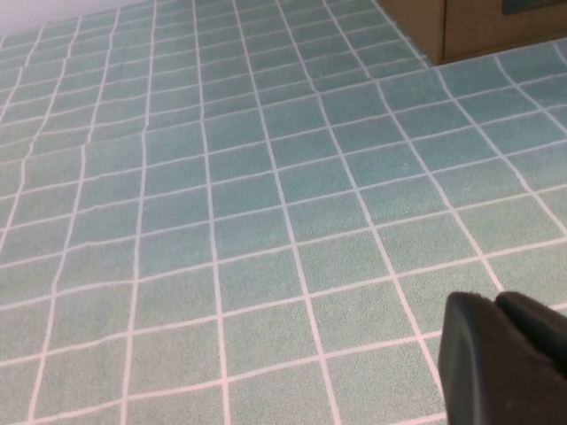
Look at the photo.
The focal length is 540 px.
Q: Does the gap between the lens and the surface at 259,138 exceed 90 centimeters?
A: No.
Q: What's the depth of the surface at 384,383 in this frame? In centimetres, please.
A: About 23.6 centimeters.
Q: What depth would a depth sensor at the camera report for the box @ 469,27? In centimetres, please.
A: About 41.0 centimeters.
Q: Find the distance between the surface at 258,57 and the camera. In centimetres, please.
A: About 49.9 centimeters.
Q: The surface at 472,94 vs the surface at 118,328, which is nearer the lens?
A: The surface at 118,328.
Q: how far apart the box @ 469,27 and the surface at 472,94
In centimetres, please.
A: About 6.2 centimeters.
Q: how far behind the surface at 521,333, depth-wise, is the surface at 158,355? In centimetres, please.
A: About 17.3 centimeters.
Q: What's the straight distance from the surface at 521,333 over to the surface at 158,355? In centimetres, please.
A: About 20.8 centimeters.
